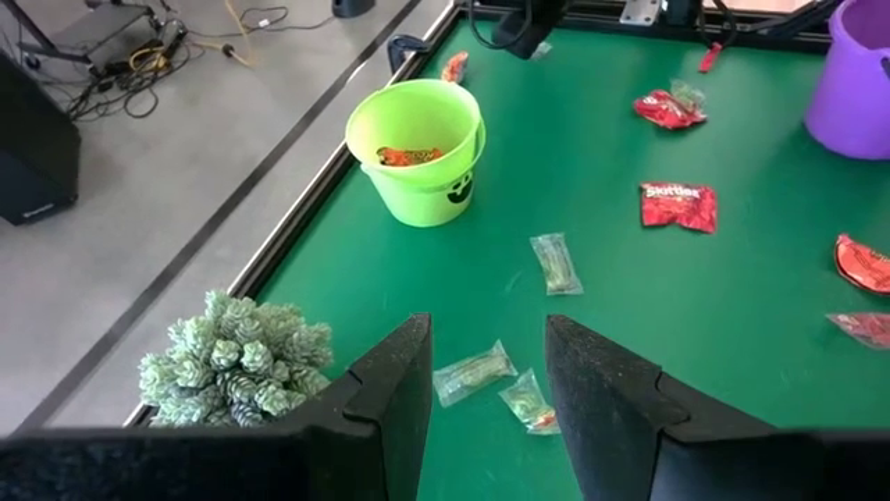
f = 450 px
Find: distance between gripper tips and the spiky plant.
=> 28.1 centimeters.
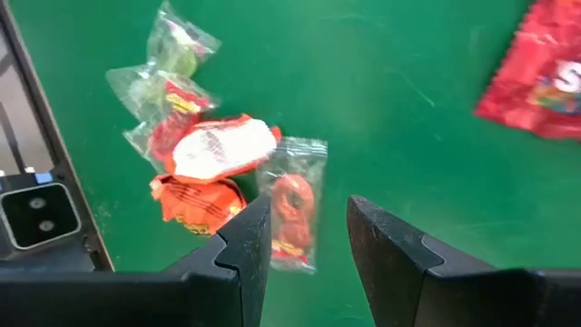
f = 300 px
Find: distance between gripper tips and the red wrapper.
=> 10.1 centimeters.
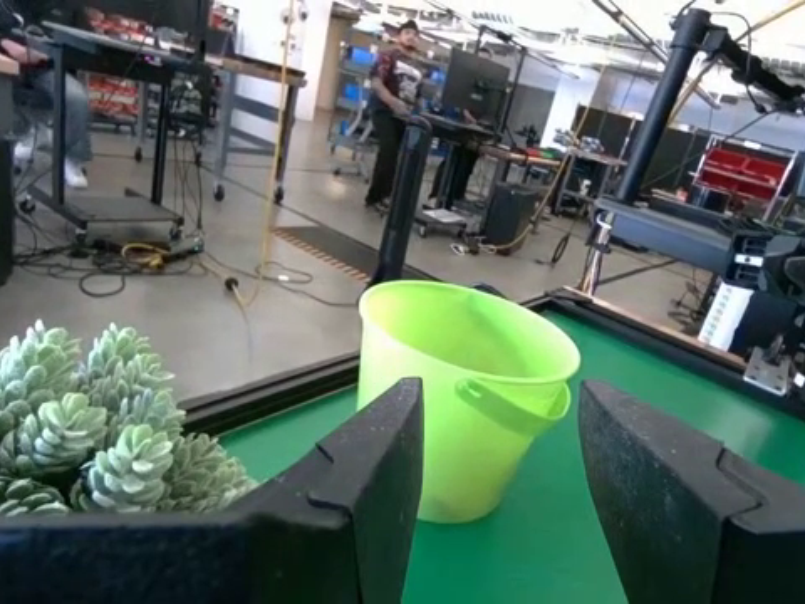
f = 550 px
Find: distance between gripper tips and the lime green basket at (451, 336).
=> 31.9 centimeters.
